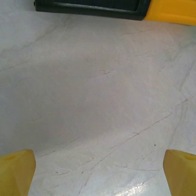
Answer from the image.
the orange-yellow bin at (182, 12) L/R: right
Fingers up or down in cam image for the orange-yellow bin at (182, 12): up
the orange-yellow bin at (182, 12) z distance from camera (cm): 20.0
